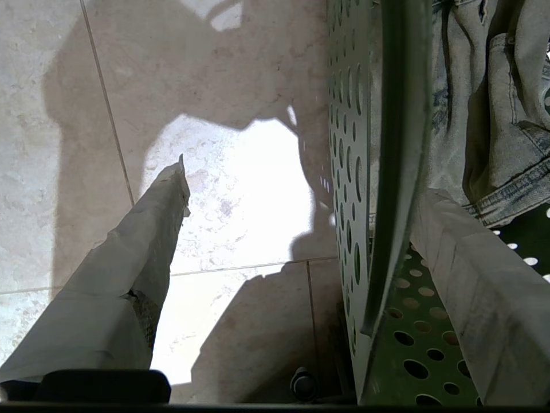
Q1. Next: depth of pixel [177, 295] minus depth of pixel [62, 38]. I need it in centimetres. Round it.
A1. 8

Q2. Need depth of pixel [205, 293] from the camera. I need it in centimetres. Round it.
A2. 48

Q3. Which is nearer to the camera, would you say: pixel [94, 25] or pixel [229, 299]?
A3. pixel [94, 25]

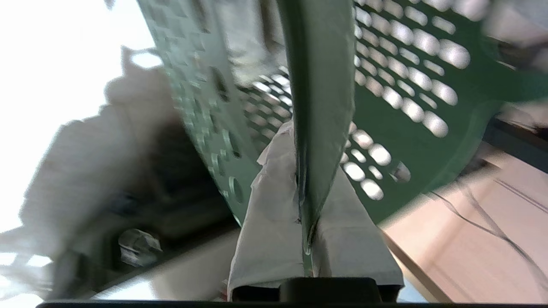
Q4. Need depth of pixel [445, 140] from the camera. I need it in centimetres. Round it.
A4. 23

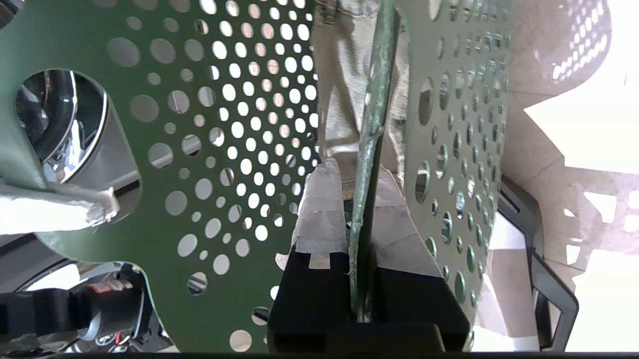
Q5. Need depth of pixel [546, 83] from the camera. I need it in centimetres. Round it.
A5. 53

